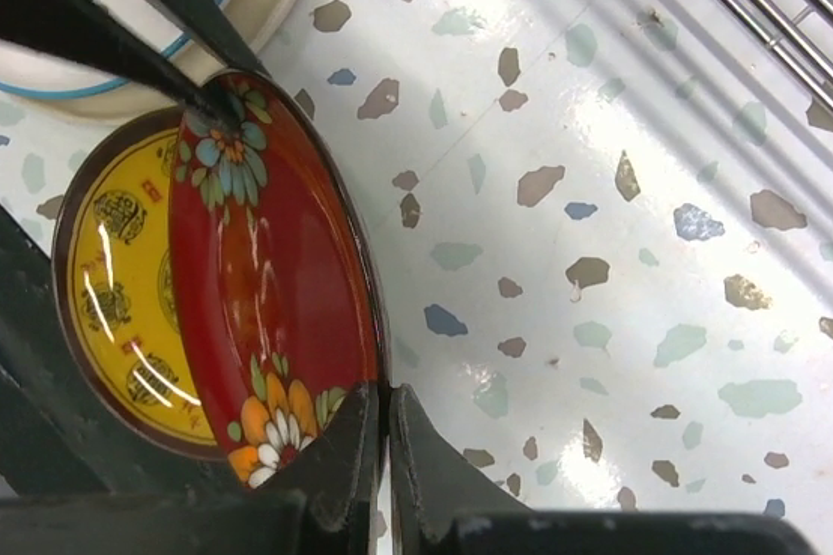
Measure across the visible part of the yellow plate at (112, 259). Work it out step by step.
Actual span ≈ 13.4 cm
Edge pixels: (109, 137), (146, 437)
Span in pixels = √((146 − 109)² + (437 − 137)²) = 302 px
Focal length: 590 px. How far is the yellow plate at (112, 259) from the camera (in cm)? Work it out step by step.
Distance = focal length × actual span / span in pixels = 590 × 13.4 / 302 = 26.2 cm
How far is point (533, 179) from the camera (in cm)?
23.0
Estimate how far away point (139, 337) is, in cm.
27.1
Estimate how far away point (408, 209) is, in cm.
24.4
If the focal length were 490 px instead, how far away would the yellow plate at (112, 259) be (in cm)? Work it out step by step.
Distance = focal length × actual span / span in pixels = 490 × 13.4 / 302 = 21.7 cm
